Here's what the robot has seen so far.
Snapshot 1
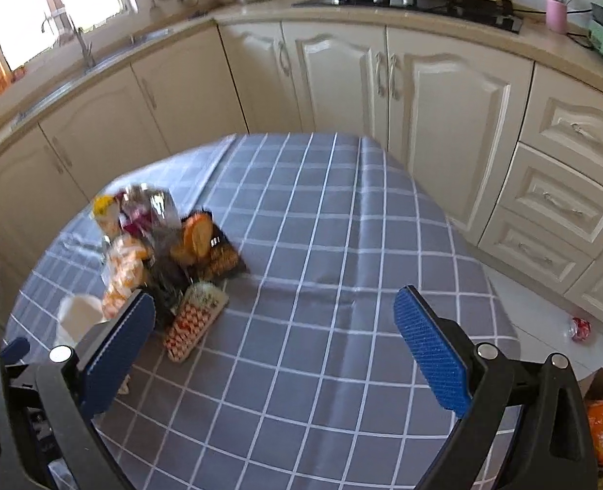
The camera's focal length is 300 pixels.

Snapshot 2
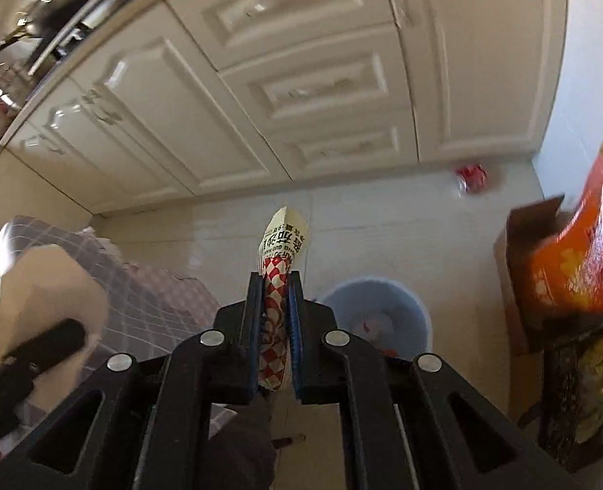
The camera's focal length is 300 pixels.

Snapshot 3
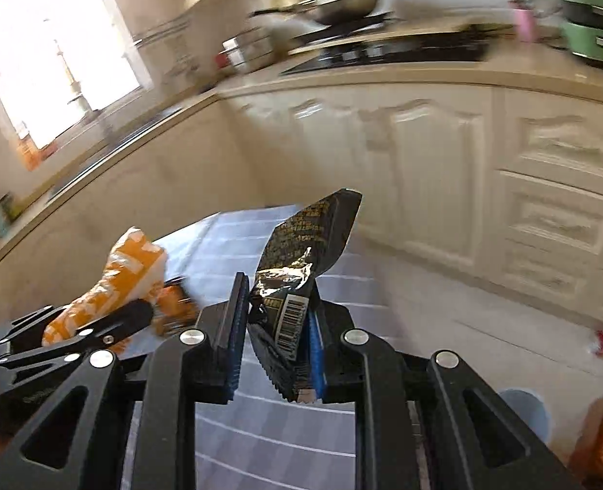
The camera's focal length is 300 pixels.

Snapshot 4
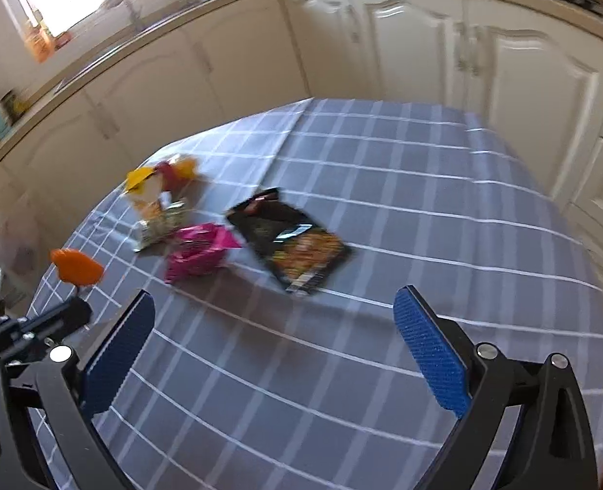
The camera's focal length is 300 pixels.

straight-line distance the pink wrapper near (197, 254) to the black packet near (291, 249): 6.7 centimeters
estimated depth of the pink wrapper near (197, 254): 19.7 centimeters
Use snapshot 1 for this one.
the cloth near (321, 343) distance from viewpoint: 22.4 centimeters
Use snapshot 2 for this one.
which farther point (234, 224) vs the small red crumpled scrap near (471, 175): point (234, 224)
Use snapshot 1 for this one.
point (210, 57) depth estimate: 109.5 centimeters
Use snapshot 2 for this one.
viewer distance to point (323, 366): 8.3 centimeters
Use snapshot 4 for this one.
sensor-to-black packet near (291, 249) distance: 21.7 centimeters
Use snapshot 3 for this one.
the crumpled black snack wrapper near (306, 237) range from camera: 11.9 centimeters
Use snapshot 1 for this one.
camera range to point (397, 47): 65.0 centimeters
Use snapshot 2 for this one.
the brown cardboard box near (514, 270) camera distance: 56.2 centimeters
